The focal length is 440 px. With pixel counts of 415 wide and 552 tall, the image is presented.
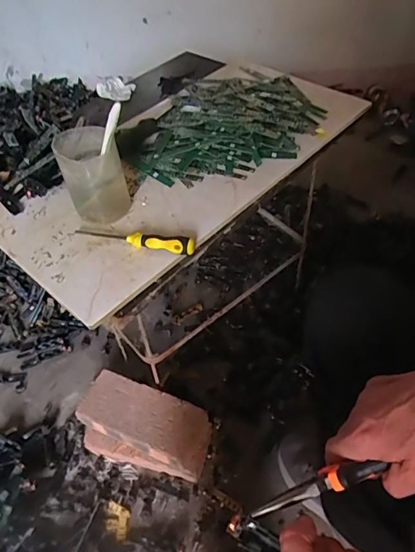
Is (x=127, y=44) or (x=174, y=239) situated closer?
(x=174, y=239)

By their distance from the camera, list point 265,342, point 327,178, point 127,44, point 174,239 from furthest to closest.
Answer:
point 127,44
point 327,178
point 265,342
point 174,239

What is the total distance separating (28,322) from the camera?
3.362 feet

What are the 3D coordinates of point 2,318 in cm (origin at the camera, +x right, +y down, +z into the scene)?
(-48.8, 10.2, 103.5)

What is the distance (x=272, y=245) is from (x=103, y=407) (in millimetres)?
556

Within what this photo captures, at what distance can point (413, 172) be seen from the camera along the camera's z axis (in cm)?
120.8

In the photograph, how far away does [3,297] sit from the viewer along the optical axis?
106.7 cm

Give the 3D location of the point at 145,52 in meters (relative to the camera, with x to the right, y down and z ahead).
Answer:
(-0.215, -0.783, 1.523)

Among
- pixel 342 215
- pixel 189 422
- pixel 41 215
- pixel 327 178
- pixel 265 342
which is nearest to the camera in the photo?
pixel 41 215

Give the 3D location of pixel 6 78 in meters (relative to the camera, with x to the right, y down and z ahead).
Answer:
(-0.734, -0.725, 1.594)

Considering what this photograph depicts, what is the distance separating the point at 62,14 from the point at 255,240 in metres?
1.06

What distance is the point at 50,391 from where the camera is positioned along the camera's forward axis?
3.033ft

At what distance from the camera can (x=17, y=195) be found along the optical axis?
0.63m

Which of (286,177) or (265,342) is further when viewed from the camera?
(265,342)

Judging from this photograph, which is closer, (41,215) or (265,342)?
(41,215)

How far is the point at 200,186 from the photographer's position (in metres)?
0.64

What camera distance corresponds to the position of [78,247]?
22.32 inches

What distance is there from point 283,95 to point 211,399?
0.59 meters

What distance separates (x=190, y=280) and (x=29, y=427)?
0.48 m

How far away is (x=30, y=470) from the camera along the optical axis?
2.603 feet

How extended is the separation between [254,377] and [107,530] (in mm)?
375

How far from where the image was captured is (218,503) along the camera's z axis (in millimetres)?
754

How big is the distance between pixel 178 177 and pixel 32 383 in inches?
22.71
